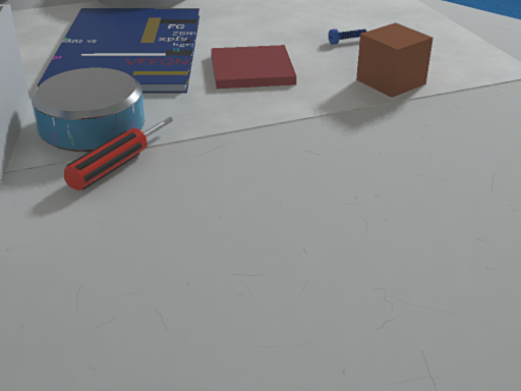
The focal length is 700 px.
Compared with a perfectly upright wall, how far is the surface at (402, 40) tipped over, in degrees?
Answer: ~90°.
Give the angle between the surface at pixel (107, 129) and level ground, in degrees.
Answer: ~90°.
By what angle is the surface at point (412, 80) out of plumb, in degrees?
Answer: ~0°.
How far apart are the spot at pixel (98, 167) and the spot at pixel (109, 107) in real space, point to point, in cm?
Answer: ~6 cm.
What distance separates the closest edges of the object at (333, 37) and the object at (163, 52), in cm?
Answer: ~14 cm.
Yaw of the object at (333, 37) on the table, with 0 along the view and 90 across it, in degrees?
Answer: ~71°.
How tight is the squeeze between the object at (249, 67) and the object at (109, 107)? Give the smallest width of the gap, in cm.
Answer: ~8 cm.
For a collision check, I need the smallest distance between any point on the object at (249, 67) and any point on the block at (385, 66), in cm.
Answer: ~6 cm.
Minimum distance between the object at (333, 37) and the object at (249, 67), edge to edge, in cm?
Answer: ~5 cm.
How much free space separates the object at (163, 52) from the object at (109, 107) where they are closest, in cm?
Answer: ~2 cm.
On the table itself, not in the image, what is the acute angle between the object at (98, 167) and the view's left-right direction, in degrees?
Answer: ~56°.
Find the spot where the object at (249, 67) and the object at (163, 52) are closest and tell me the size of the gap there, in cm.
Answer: ~2 cm.
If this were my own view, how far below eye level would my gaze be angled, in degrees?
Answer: ~35°.
